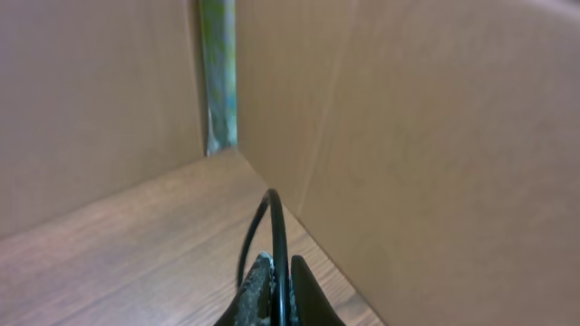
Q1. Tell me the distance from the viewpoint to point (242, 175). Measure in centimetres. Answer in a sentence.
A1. Its depth is about 59.1 centimeters.

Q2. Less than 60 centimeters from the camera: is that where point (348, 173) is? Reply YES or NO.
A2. YES

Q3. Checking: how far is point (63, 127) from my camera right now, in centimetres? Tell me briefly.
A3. Estimated at 40.2 centimeters.

